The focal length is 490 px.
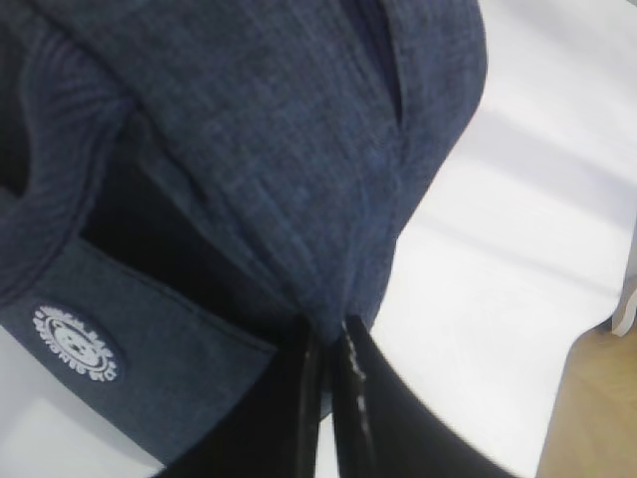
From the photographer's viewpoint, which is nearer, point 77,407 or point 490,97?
point 77,407

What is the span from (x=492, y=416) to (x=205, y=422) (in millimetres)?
168

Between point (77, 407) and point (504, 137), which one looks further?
point (504, 137)

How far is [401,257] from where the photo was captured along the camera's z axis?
0.942 feet

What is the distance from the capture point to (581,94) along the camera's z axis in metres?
0.42

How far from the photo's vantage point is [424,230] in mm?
303

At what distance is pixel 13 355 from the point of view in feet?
0.67

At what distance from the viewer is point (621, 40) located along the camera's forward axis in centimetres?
49.3

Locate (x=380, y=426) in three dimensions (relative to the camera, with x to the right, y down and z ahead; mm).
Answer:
(10, 32, 78)

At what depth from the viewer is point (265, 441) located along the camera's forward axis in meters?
0.07

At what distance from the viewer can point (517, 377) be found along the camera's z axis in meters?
0.27

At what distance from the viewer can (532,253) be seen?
12.52 inches

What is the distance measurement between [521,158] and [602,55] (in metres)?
0.20

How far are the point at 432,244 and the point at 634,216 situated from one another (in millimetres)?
175

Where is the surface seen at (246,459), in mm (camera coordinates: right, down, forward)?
(-10, 33, 69)

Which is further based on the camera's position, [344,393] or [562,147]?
[562,147]

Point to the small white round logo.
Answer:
(75, 344)
